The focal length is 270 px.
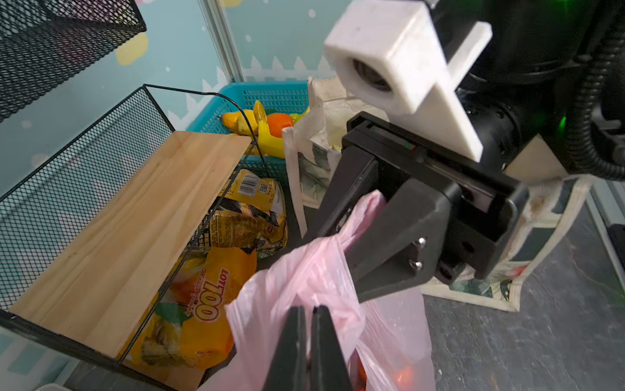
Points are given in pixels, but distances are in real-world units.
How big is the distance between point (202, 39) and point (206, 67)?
0.055 m

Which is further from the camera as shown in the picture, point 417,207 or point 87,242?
point 87,242

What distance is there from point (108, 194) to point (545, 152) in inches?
22.29

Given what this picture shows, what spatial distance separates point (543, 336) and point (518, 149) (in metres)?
0.317

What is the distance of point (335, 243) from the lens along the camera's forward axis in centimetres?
11.1

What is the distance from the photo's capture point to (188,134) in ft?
1.441

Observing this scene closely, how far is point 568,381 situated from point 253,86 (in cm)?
70.3

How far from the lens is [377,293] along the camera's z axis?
0.145 metres

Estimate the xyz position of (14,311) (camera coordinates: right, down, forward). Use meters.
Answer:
(-0.310, 0.111, 0.287)

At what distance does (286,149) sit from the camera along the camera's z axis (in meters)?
0.280

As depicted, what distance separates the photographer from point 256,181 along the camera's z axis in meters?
0.452

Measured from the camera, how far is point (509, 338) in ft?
1.181

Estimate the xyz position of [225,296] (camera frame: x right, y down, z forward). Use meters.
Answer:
(-0.115, 0.122, 0.366)

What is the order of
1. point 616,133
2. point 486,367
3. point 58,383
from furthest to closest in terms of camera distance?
point 58,383, point 486,367, point 616,133

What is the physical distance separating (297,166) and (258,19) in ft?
1.429

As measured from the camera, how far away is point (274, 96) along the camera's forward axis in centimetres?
65.4

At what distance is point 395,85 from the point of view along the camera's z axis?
0.266 feet

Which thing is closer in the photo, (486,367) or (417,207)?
(417,207)

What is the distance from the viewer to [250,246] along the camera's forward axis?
0.430 metres

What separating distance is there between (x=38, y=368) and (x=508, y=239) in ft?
1.942

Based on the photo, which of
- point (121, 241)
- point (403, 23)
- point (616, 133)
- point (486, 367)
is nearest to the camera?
point (403, 23)

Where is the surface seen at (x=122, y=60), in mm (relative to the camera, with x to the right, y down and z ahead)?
(-317, -211, 425)
